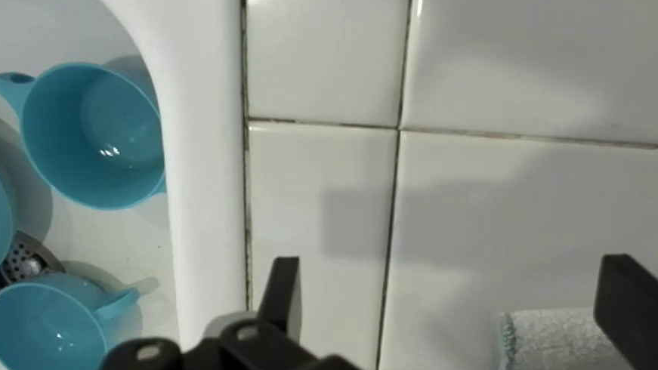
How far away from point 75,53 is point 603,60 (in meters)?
0.33

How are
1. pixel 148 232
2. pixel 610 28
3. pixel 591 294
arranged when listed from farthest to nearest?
pixel 148 232, pixel 591 294, pixel 610 28

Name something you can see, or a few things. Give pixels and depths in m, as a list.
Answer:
- blue handled cup (97,135): 0.393 m
- folded whitish cloth (564,347): 0.224 m
- sink (202,158): 0.210 m
- smaller blue cup (47,332): 0.476 m

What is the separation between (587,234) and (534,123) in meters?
0.05

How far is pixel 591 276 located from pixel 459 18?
0.11 metres

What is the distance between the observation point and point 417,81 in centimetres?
19.5

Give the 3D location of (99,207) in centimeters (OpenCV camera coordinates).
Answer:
(-15.2, 1.5, 37.2)

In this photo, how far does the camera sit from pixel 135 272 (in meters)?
0.45

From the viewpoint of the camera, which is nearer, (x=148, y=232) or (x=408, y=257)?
(x=408, y=257)

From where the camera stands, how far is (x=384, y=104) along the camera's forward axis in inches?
7.84

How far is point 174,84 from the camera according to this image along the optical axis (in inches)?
8.00

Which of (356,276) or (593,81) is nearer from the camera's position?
(593,81)

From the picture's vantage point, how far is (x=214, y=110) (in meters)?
0.20

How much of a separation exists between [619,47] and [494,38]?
42 millimetres

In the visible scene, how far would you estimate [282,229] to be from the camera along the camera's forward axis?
219 millimetres

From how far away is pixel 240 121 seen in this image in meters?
0.20

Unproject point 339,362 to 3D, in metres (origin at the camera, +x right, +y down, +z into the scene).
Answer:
(0.002, 0.031, 0.096)

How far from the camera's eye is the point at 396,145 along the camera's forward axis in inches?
8.04
